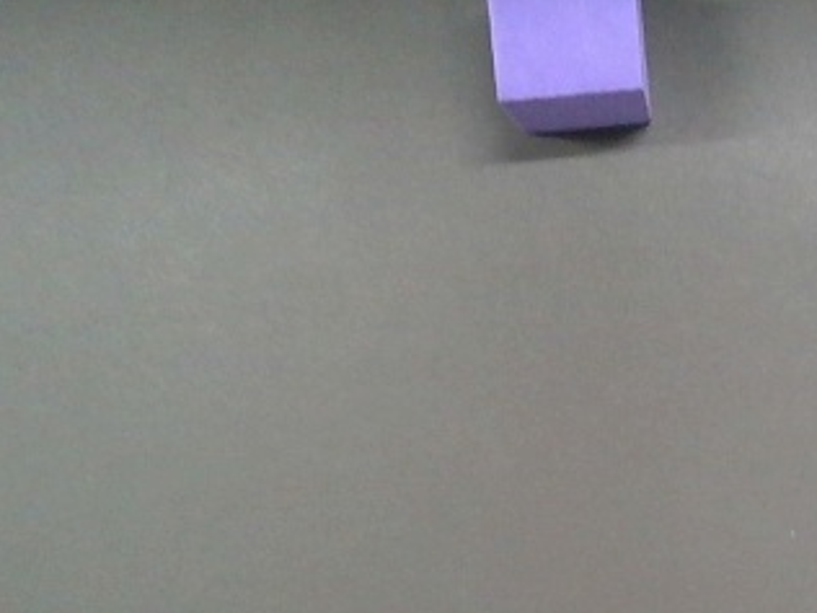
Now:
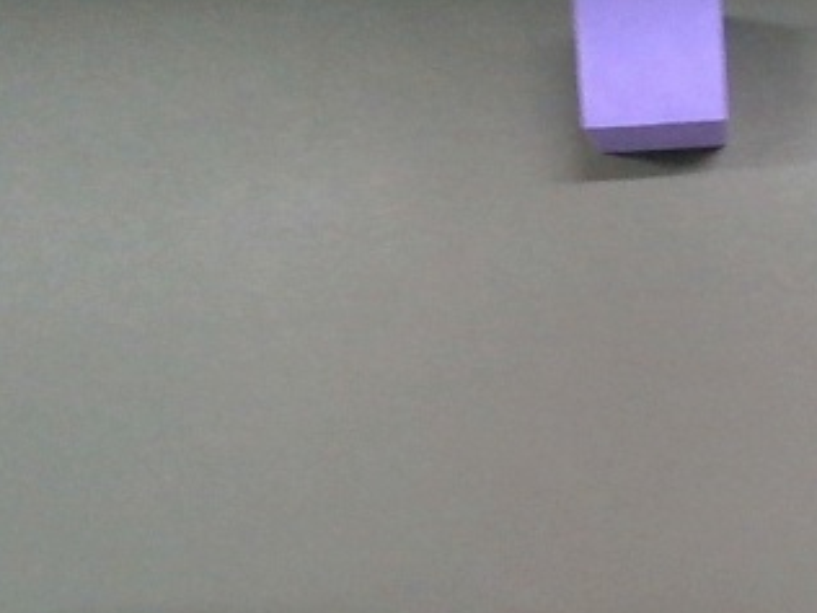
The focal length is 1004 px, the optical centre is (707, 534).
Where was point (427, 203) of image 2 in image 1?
[348, 187]
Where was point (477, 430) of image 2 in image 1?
[405, 420]
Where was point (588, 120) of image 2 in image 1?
[502, 92]
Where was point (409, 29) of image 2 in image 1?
[325, 11]
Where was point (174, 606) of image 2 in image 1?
[98, 611]
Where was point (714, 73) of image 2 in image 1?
[630, 42]
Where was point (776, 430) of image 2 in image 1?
[713, 412]
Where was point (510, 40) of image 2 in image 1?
[428, 19]
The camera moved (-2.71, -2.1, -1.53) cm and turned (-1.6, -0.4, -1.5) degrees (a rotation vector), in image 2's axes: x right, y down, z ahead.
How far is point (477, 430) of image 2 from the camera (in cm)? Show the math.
Match in image 1: (405, 420)
Lens distortion: small
Corrected for the turn = (405, 420) rotated by (1.6, 0.4, 1.5) degrees = (415, 384)
Shift in x = 415 - 477 = -62 px
Pixels from centre = 415 - 707 = -292 px
Depth = (focal length · move right - pixels from centre · move ahead) / shift = (1004 · (-2.71) - (-292) · (-1.53)) / (-62) = (-2720.84 - 446.76) / (-62) = -3167.6 / (-62) = 51.1 cm
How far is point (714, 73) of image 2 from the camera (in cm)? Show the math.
Match in image 1: (630, 42)
Lens distortion: small
Corrected for the turn = (630, 42) rotated by (1.6, 0.4, 1.5) degrees = (649, 5)
Shift in y = 5 - 73 = -68 px
Pixels from centre = 5 - 534 = -529 px
Depth = (focal length · move down - pixels from centre · move ahead) / shift = (1004 · (-2.1) - (-529) · (-1.53)) / (-68) = (-2108.4 - 809.37) / (-68) = -2917.77 / (-68) = 42.9 cm
